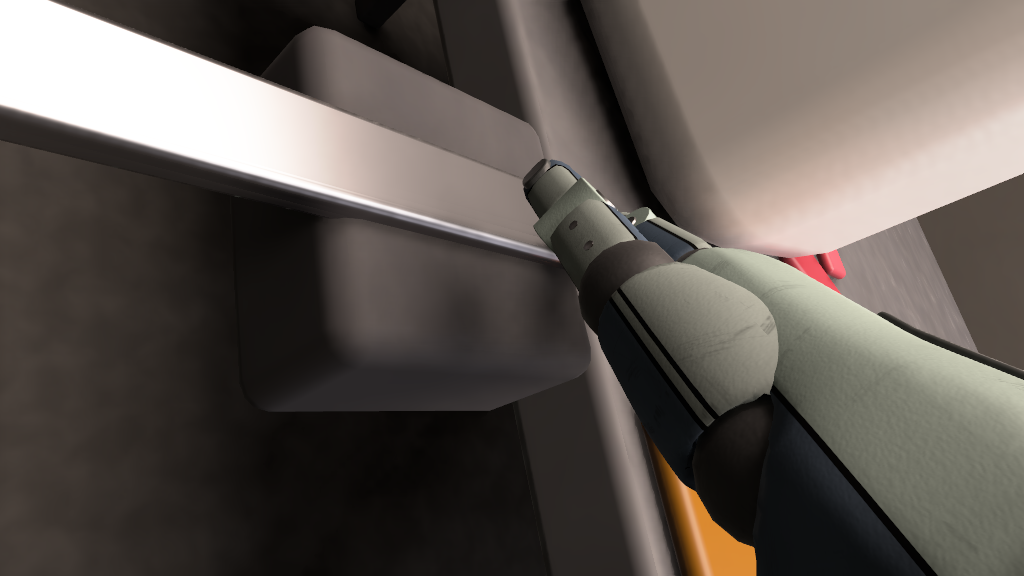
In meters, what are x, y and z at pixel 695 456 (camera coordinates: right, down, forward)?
(0.023, 0.021, 0.083)

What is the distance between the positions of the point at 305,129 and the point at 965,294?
2.378 m

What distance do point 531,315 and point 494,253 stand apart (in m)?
0.019

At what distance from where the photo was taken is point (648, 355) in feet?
0.297

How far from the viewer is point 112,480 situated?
77.2 centimetres

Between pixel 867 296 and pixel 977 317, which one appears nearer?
pixel 867 296

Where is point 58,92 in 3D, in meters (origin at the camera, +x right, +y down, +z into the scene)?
(-0.070, -0.030, 0.102)

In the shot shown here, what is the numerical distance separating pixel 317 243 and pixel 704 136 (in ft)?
0.813

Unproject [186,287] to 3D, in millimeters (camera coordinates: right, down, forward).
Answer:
(-457, -1, 926)

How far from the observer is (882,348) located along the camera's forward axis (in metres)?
0.073

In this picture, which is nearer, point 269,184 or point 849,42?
point 269,184

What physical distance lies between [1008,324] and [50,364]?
232.5 cm

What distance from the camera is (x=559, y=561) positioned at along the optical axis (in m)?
0.287

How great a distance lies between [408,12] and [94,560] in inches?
51.79

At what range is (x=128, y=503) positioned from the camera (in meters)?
0.775

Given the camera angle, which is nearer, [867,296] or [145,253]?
[867,296]

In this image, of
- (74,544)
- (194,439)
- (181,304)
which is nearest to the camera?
(74,544)

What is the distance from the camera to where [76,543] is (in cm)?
72.4

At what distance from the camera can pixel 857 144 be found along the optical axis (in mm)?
303

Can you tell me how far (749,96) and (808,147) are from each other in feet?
0.124

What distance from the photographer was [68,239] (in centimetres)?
83.7

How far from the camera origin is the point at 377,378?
0.149 m

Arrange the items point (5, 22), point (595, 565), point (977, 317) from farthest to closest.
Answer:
1. point (977, 317)
2. point (595, 565)
3. point (5, 22)
